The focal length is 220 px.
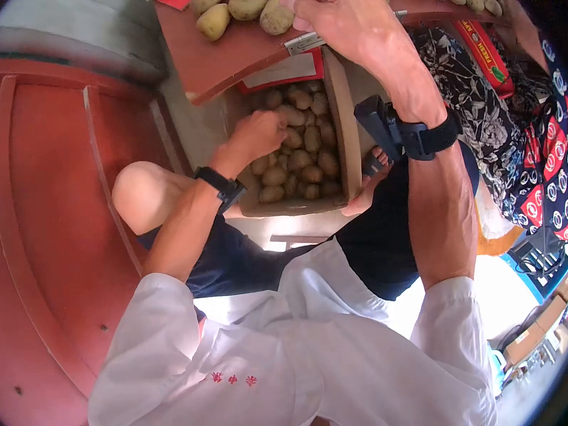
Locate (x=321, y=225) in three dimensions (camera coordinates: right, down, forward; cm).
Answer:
(13.0, 4.2, 75.4)

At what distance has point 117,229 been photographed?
1.345 feet

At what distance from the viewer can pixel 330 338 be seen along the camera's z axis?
24.4cm

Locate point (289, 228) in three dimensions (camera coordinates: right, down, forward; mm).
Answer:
(18, 54, 775)

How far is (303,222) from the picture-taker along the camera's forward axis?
0.763 meters

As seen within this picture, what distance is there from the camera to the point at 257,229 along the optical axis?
78.0 centimetres

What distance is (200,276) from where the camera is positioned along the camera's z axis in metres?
0.382

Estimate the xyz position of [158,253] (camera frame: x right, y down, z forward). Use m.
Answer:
(-0.187, 0.061, 0.284)

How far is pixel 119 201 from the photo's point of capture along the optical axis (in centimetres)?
28.5

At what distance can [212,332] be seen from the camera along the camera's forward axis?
28.8 centimetres

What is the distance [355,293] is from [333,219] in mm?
399

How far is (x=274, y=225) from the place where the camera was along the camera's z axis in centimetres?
78.2

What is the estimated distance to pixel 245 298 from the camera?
37.1 centimetres
